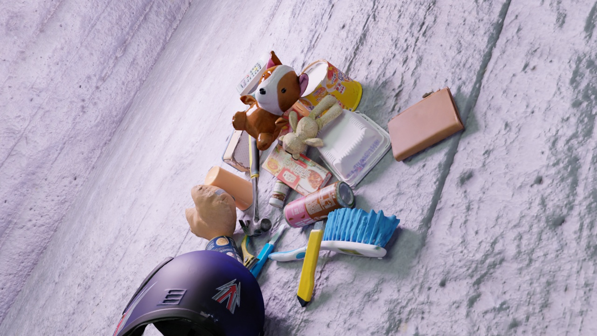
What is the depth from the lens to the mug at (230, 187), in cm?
109.5
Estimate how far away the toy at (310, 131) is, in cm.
91.6
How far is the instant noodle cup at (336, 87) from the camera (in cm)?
100.4
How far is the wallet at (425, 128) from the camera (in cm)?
78.5
